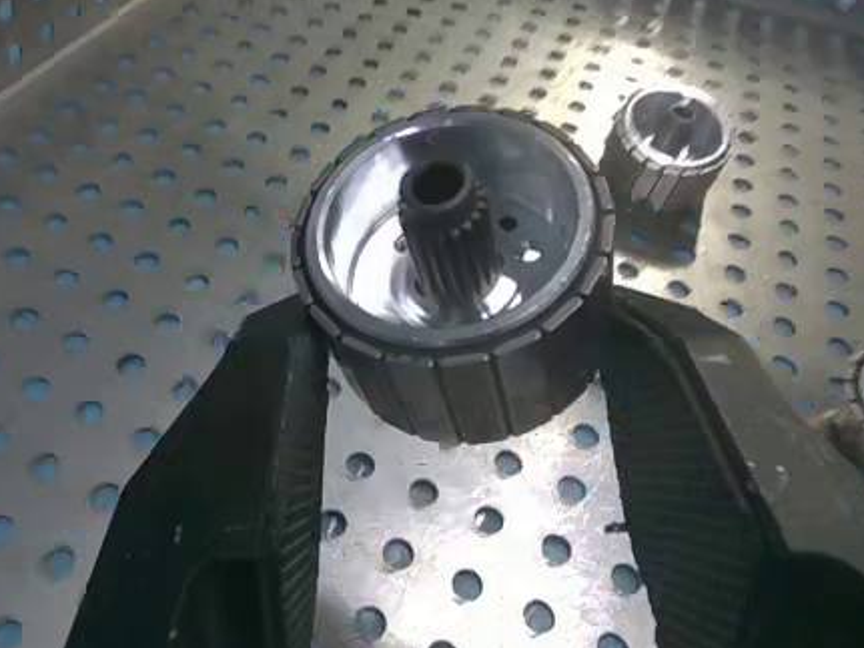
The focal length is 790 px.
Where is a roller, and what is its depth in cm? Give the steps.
Location: (452, 285)
Opposite edges: (453, 109), (453, 442)
Span in the image = 442 - 109 = 333 px
Actual span ~ 4.3 cm
Distance = focal length * actual span / span in the image = 790 * 4.3 / 333 = 10.2 cm
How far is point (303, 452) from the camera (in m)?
0.08
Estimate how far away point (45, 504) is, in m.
0.15
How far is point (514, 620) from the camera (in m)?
0.15
